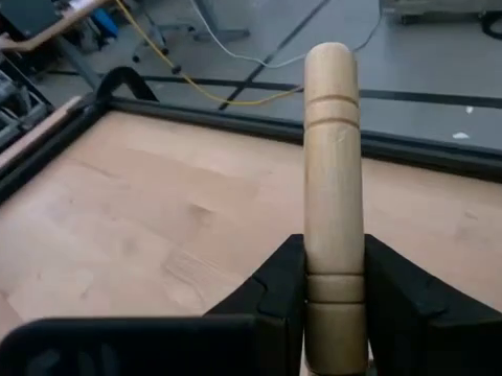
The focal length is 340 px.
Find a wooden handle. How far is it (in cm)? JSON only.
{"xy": [332, 166], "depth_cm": 9.4}
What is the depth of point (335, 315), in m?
0.085
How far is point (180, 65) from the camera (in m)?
2.903
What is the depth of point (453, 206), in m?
0.277
